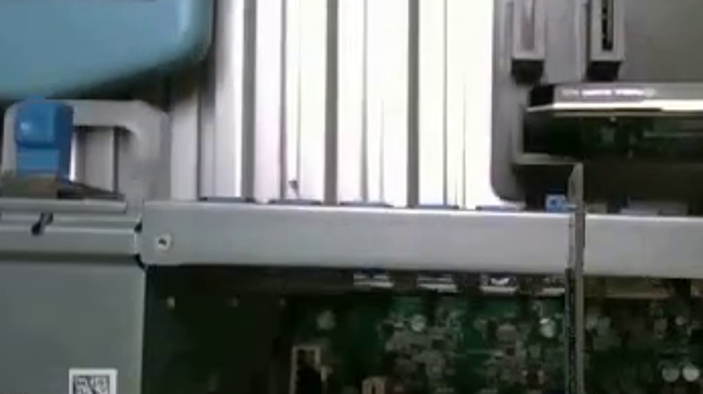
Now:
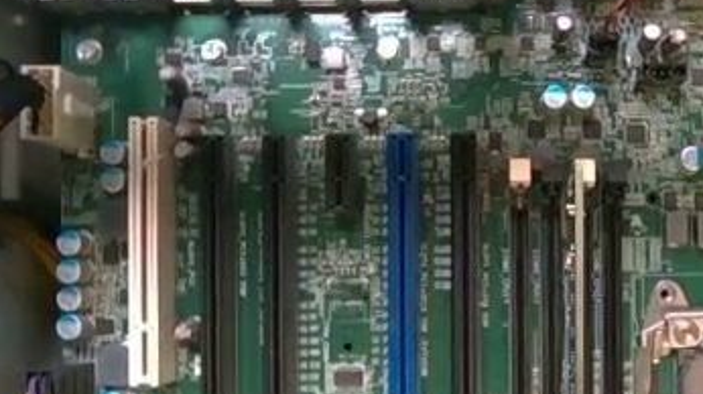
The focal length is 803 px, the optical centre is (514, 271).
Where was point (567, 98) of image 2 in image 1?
[679, 373]
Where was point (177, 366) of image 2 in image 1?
out of view
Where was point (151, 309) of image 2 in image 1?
out of view
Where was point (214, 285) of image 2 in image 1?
out of view
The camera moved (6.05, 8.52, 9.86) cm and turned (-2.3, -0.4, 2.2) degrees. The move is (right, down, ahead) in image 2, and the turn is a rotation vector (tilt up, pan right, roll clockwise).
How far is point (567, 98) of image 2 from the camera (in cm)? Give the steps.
Match in image 1: (679, 373)
Lens distortion: small
With the camera's turn undone = (679, 373) rotated by (2.3, 0.4, -2.2) degrees = (687, 334)
Parallax in y = 334 - 98 = 236 px
Pixels from centre = 334 - 271 = 63 px
Depth = (focal length * move down - pixels from centre * move ahead) / parallax = (803 * 8.52 - 63 * 9.86) / 236 = (6841.56 - 621.18) / 236 = 6220.38 / 236 = 26.4 cm
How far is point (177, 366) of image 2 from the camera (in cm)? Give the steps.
Match in image 1: out of view, so can't triangulate
Depth by eye ~ 26.6 cm
